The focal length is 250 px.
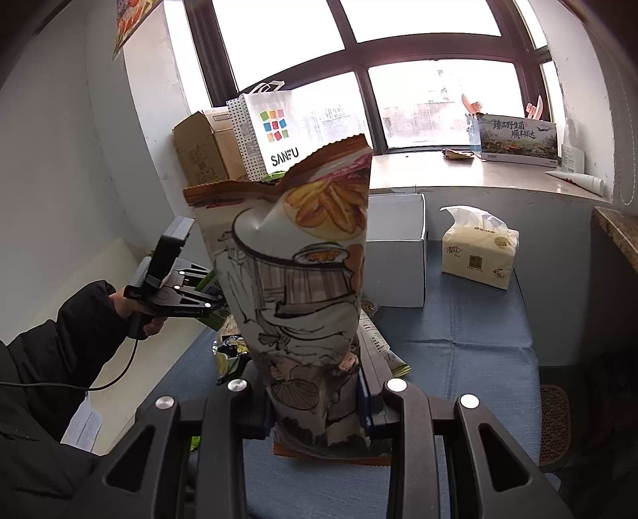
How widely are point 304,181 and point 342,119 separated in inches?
43.84

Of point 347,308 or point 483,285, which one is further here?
point 483,285

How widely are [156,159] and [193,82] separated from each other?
0.519m

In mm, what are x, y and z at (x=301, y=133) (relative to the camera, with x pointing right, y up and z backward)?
(-63, 680, -1038)

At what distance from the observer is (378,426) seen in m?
0.066

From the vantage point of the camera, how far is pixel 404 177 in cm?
55.1

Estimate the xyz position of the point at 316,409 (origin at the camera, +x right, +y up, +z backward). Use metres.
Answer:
(0.001, -0.049, -0.081)

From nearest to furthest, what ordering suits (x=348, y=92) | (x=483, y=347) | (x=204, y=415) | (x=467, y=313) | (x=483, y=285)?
(x=204, y=415) → (x=483, y=347) → (x=467, y=313) → (x=483, y=285) → (x=348, y=92)

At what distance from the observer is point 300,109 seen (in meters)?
0.982

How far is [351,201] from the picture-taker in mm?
75

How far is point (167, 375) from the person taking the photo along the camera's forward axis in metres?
0.376

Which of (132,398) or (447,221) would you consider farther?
(132,398)

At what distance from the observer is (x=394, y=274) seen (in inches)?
13.74

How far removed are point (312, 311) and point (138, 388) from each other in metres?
0.994

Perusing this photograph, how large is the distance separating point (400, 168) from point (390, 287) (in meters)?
0.457

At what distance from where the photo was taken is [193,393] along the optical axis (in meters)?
0.333

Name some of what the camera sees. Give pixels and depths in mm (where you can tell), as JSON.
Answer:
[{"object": "tall chip bag", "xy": [295, 280], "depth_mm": 72}, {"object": "black sleeve", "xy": [68, 339]}]

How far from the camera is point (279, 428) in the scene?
0.286 feet
